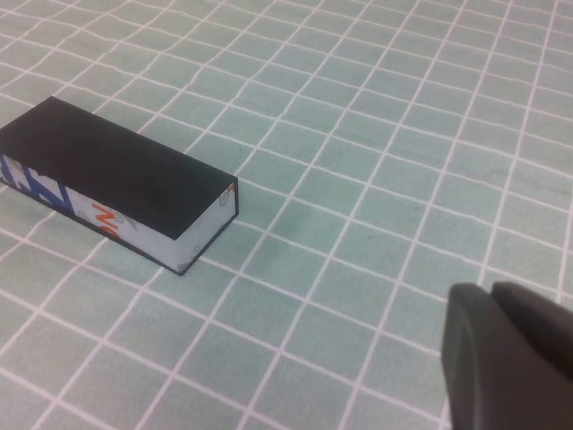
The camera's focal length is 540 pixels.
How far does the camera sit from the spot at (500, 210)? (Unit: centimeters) 42.4 centimeters.
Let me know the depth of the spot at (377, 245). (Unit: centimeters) 39.6 centimeters.
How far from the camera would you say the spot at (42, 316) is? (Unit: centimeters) 34.9 centimeters.
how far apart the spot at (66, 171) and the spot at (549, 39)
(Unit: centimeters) 52.9 centimeters.
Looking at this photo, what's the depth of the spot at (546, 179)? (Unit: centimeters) 44.9 centimeters.
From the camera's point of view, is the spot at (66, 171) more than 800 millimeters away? No.
